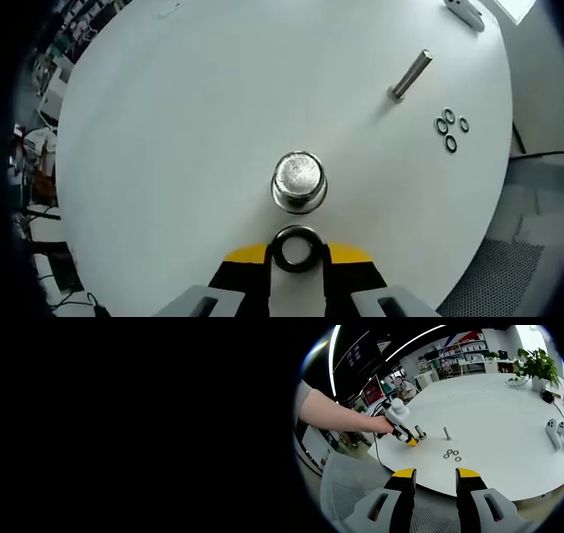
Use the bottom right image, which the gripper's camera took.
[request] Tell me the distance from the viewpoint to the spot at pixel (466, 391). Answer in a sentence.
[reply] The spot at pixel (466, 391) appears at a camera distance of 60.2 cm.
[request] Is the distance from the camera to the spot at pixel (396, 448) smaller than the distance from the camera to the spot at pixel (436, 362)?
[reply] Yes
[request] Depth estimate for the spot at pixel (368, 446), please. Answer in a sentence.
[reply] In this image, the depth of the spot at pixel (368, 446) is roughly 220.8 cm.
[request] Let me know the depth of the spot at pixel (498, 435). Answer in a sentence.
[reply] From the look of it, the spot at pixel (498, 435) is 26.3 cm from the camera.
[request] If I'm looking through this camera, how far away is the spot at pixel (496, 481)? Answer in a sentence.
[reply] Measured from the camera, the spot at pixel (496, 481) is 16.7 cm away.
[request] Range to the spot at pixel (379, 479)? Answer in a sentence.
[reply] The spot at pixel (379, 479) is at a depth of 31.9 cm.
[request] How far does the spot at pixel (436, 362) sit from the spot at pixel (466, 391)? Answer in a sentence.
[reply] The spot at pixel (436, 362) lies at a distance from the spot at pixel (466, 391) of about 406.7 cm.
